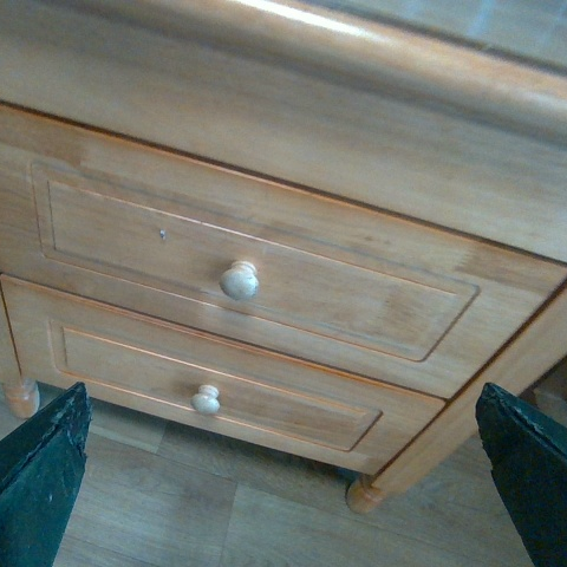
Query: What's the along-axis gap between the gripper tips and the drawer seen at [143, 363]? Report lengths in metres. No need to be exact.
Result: 0.25
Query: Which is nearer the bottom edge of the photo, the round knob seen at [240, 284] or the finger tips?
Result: the finger tips
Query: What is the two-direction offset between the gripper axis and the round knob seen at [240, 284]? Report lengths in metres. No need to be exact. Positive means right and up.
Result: (-0.01, -0.08)
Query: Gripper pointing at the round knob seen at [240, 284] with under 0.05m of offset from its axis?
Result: no
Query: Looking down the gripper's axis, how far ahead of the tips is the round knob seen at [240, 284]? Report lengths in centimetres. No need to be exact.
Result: 19
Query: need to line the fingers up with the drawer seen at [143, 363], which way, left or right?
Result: left
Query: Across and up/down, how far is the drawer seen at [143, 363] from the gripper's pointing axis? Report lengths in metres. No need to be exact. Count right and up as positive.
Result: (-0.09, -0.20)
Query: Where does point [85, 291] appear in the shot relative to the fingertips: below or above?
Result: above
